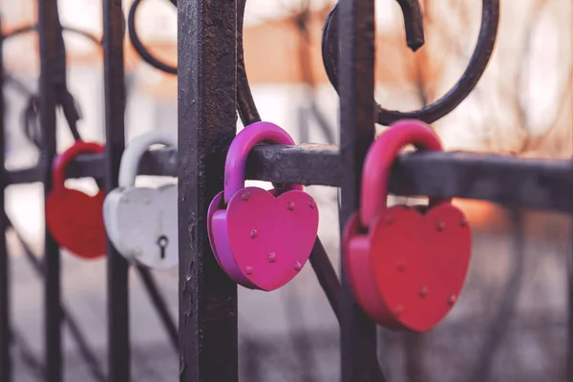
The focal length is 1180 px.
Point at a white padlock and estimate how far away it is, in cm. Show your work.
Position in the image: (143, 210)
Edge pixels: (138, 137), (146, 265)
Apparent span = √((146 − 138)² + (265 − 137)²) = 128 px
Physical span ≈ 8.3 cm
Depth = focal length × physical span / apparent span = 1180 × 8.3 / 128 = 76.5 cm
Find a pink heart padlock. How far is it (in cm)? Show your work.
Position in the image: (261, 220)
Edge pixels: (251, 124), (266, 290)
Apparent span = √((266 − 251)² + (290 − 124)²) = 167 px
Physical span ≈ 8.6 cm
Depth = focal length × physical span / apparent span = 1180 × 8.6 / 167 = 60.8 cm
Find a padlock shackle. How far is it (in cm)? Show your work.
Position in the image: (386, 160)
Edge pixels: (360, 223), (417, 120)
Apparent span = √((417 − 360)² + (223 − 120)²) = 118 px
Physical span ≈ 5.1 cm
Depth = focal length × physical span / apparent span = 1180 × 5.1 / 118 = 51.0 cm
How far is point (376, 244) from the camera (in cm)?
48.8
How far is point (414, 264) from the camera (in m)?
0.50
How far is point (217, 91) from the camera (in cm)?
63.9
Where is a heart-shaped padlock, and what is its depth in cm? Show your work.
Position in the image: (404, 243)
Edge pixels: (392, 124), (413, 330)
Apparent span = √((413 − 392)² + (330 − 124)²) = 207 px
Physical span ≈ 8.9 cm
Depth = focal length × physical span / apparent span = 1180 × 8.9 / 207 = 50.7 cm
